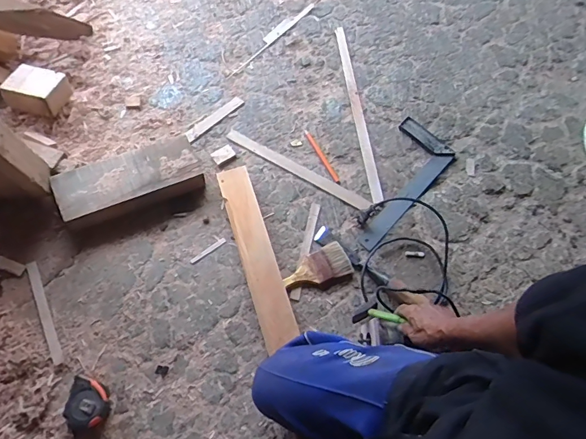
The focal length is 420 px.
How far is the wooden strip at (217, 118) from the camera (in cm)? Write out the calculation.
Endpoints: (186, 138), (240, 98)
Actual size ≈ 17.2 cm
Size in the image = √((240 − 186)² + (138 − 98)²) = 67 px
Distance from the camera = focal length × actual size ÷ size in the image = 420 × 17.2 ÷ 67 = 107.8 cm
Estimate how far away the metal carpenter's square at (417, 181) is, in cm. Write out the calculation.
Endpoints: (448, 145), (360, 244)
Actual size ≈ 32.2 cm
Size in the image = √((448 − 360)² + (244 − 145)²) = 132 px
Distance from the camera = focal length × actual size ÷ size in the image = 420 × 32.2 ÷ 132 = 102.5 cm
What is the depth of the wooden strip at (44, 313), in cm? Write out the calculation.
Endpoints: (30, 263), (59, 364)
Actual size ≈ 21.6 cm
Size in the image = √((59 − 30)² + (364 − 263)²) = 105 px
Distance from the camera = focal length × actual size ÷ size in the image = 420 × 21.6 ÷ 105 = 86.4 cm
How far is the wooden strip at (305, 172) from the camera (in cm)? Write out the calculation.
Endpoints: (228, 132), (368, 207)
Actual size ≈ 39.0 cm
Size in the image = √((368 − 228)² + (207 − 132)²) = 159 px
Distance from the camera = focal length × actual size ÷ size in the image = 420 × 39.0 ÷ 159 = 103.0 cm
